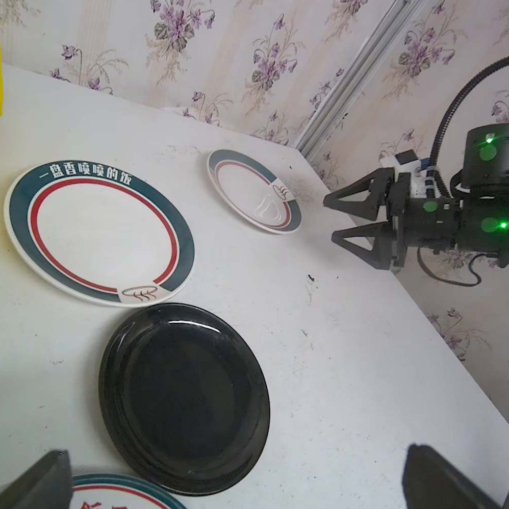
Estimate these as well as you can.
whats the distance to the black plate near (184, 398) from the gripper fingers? 20.3 cm.
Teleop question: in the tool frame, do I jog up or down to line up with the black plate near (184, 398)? Down.
